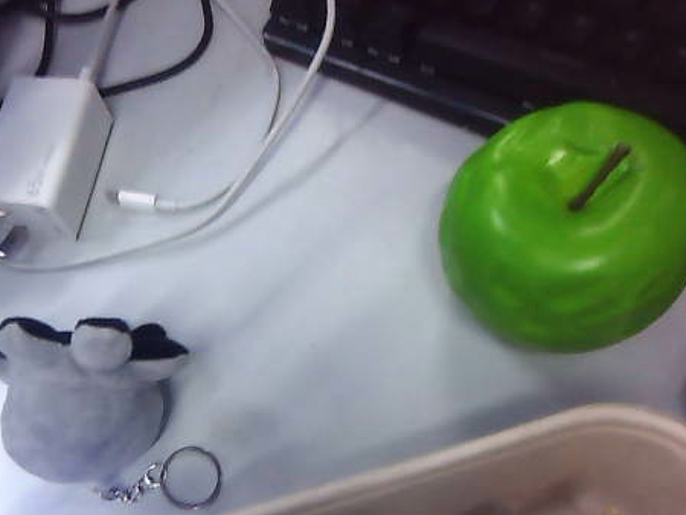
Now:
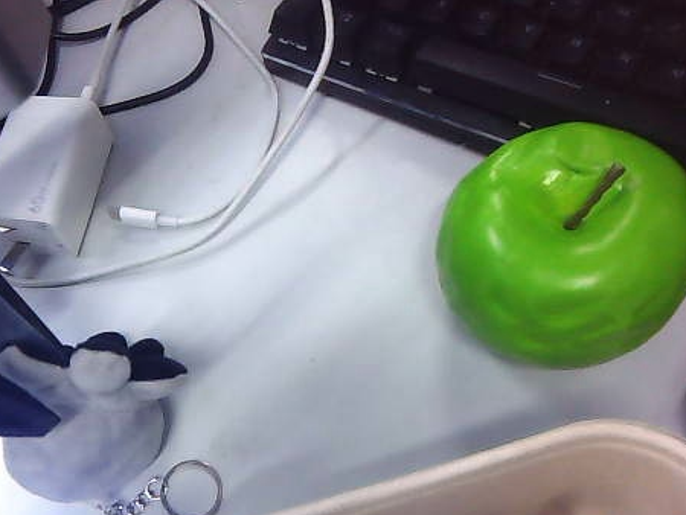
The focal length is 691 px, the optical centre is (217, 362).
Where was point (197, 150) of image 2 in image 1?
[196, 133]
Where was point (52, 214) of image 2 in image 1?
[50, 197]
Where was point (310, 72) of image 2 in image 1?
[311, 53]
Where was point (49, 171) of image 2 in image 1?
[47, 153]
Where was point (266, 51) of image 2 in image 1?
[266, 31]
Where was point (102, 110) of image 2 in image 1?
[101, 91]
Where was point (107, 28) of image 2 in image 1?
[105, 8]
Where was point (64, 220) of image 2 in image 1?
[62, 203]
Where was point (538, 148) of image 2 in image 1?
[543, 128]
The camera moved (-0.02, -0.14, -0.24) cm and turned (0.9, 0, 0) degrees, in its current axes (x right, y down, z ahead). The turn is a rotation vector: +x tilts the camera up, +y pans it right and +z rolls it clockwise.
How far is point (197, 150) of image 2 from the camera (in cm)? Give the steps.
In image 1: (196, 133)
Lens distortion: small
With the camera's turn undone = (196, 133) rotated by (-0.9, 0, 0) degrees = (196, 145)
Disparity in y = 145 - 150 = -5 px, too small to triangulate
Depth ≈ 34.0 cm
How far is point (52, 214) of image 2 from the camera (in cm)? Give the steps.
In image 1: (50, 197)
Lens distortion: small
With the camera's turn undone = (50, 197) rotated by (-0.9, 0, 0) degrees = (51, 208)
Disparity in y = 208 - 214 = -6 px, too small to triangulate
Depth ≈ 30.8 cm
